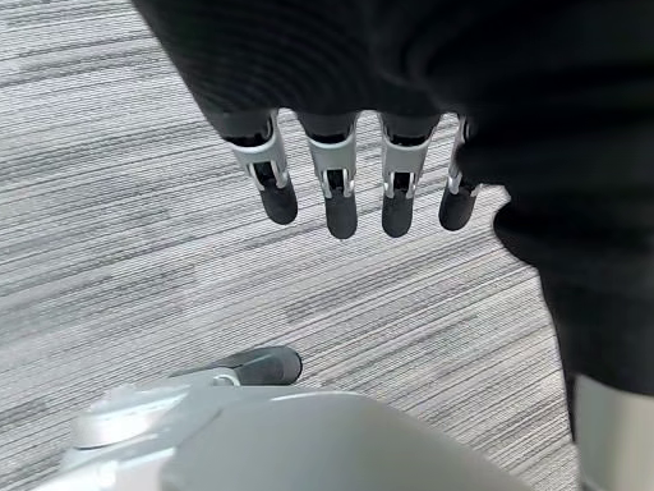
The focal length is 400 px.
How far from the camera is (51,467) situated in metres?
0.507

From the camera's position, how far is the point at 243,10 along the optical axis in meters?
0.074

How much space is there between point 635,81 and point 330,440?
125 millimetres

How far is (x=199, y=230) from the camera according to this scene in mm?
610

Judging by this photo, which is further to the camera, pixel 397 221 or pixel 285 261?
pixel 285 261

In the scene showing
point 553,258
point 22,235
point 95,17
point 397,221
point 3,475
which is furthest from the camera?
point 95,17

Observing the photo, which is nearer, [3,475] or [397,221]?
[397,221]

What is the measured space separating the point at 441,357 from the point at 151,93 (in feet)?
1.993

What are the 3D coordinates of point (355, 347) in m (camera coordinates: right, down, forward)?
(0.045, 0.158, 0.606)

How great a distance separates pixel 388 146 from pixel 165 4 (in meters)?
0.086

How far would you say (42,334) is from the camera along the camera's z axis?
1.775 ft

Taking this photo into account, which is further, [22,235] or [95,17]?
[95,17]

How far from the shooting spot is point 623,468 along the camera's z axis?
6.6 centimetres

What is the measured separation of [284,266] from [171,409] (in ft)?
1.235

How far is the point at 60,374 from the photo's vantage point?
533 mm

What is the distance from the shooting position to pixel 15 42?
638 millimetres

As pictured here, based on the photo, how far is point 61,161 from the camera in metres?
0.603

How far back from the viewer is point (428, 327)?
25.16 inches

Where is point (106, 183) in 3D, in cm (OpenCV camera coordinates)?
(-30.6, -8.4, 60.5)

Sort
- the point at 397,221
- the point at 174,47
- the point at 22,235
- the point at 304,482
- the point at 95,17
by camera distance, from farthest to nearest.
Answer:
the point at 95,17 → the point at 22,235 → the point at 397,221 → the point at 304,482 → the point at 174,47

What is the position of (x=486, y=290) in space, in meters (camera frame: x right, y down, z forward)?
(0.282, 0.080, 0.681)

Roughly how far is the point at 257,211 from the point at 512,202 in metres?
0.583

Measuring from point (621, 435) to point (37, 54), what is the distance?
2.618ft
